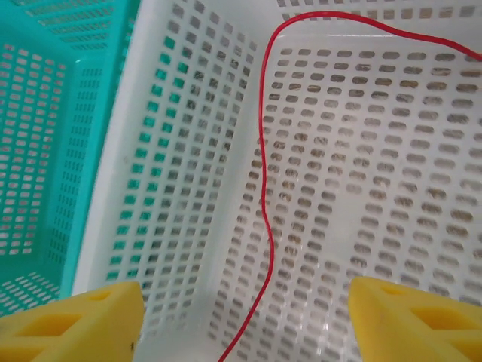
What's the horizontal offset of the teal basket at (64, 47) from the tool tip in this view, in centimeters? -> 22.1 left
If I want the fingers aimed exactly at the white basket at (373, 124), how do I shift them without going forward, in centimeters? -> 9.0 right / 2.2 up
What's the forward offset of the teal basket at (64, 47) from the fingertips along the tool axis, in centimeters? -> 33.0
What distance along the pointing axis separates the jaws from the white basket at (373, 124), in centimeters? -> 12.9
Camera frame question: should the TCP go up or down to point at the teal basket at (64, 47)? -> up
